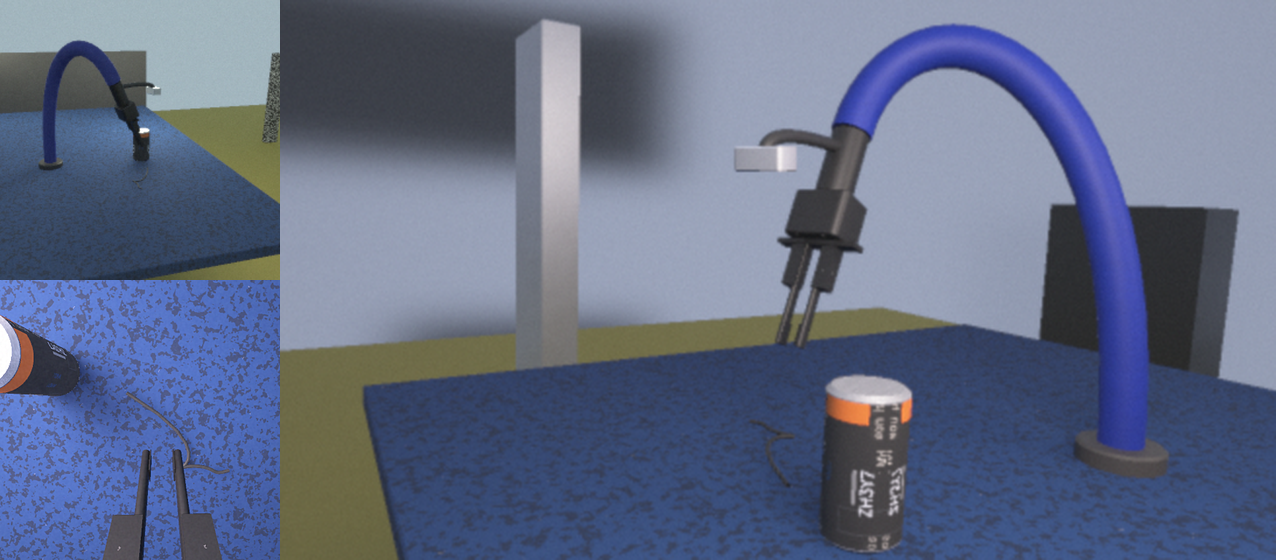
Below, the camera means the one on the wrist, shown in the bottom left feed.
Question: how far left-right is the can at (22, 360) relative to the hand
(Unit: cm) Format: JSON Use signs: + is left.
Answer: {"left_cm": 11.3}

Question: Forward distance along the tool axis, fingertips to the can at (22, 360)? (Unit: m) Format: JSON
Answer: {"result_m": 0.036}

